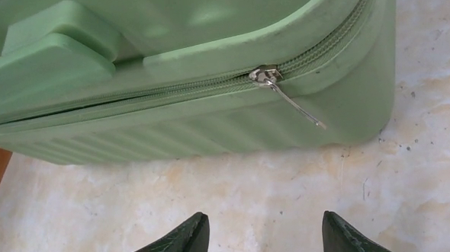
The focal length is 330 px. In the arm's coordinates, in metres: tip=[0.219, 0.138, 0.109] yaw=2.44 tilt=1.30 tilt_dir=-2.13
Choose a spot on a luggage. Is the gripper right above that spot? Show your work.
Luggage: at (135, 74)
Spot straight below the gripper: (333, 250)
Error right in the image ≈ -0.043 m
Error up in the image ≈ 0.062 m
Image right, in the arm's axes = (cos(yaw), sin(yaw)) = (cos(2.44), sin(2.44)) = (-0.764, 0.645)
Image up, in the arm's axes = (-sin(yaw), cos(yaw)) = (-0.645, -0.764)
Move = error right × image right + error up × image up = -0.043 × (-0.764, 0.645) + 0.062 × (-0.645, -0.764) = (-0.007, -0.075) m
Goal = tip + move = (0.219, 0.138) + (-0.007, -0.075) = (0.212, 0.063) m
Distance to move = √((-0.007)² + (-0.075)²) = 0.075 m
Lined up (within 0.02 m)? 0.075 ≥ 0.02, so no
